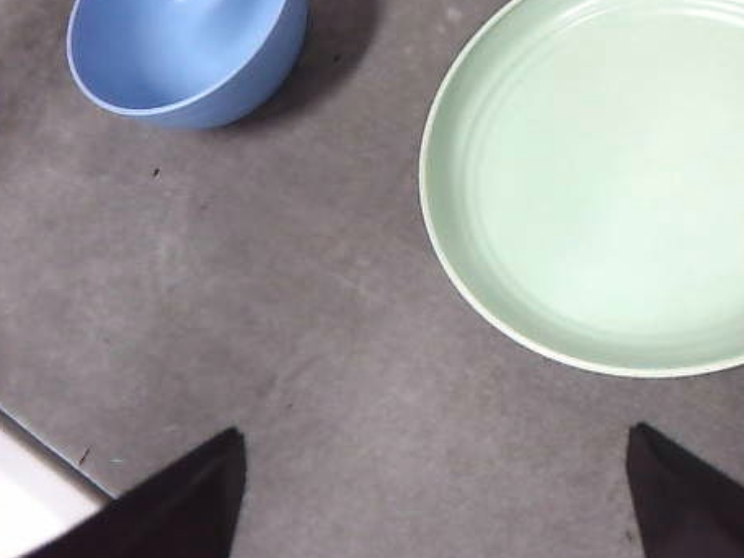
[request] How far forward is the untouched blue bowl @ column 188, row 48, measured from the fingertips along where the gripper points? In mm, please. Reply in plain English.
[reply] Counting only the direction the gripper points, the untouched blue bowl @ column 188, row 48 is ahead of the jaw tips by 343 mm.
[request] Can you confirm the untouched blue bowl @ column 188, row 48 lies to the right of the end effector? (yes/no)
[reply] No
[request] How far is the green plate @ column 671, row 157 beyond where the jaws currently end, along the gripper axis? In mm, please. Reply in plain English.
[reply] Along the gripper's pointing direction, the green plate @ column 671, row 157 lies ahead of the fingertips by 220 mm.
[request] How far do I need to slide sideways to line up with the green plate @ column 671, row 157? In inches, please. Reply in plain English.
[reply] The off-center distance of the green plate @ column 671, row 157 from the gripper centerline is 4.1 in right.
